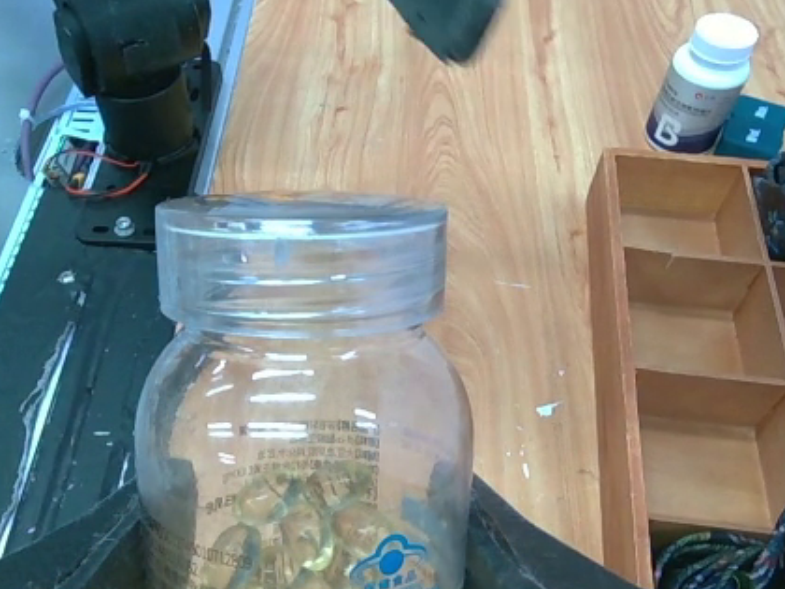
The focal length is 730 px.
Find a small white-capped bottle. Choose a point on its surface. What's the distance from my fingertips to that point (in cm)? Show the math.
Where the fingertips would meet: at (312, 480), depth: about 14.9 cm
Small white-capped bottle: at (709, 71), depth: about 47.7 cm
Forward = object depth - fingertip depth = 47.7 - 14.9 = 32.8 cm
Right of the fingertips: about 24.8 cm
Down from the fingertips: about -22.6 cm
Total distance = sqrt(forward^2 + right^2 + down^2) = sqrt(32.8^2 + 24.8^2 + (-22.6)^2) = 46.9 cm
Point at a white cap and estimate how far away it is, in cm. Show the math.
Pixel: (726, 38)
Opposite edges: (696, 29), (752, 48)
Apparent size = sqrt((752 - 696)^2 + (48 - 29)^2) = 59 px
Actual size: about 3.7 cm
Distance = focal length * actual size / apparent size = 730 * 3.7 / 59 = 45.8 cm
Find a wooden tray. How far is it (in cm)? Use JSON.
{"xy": [726, 343], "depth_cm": 44.0}
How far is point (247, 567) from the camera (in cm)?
9.1
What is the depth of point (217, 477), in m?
0.089
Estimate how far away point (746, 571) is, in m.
0.301
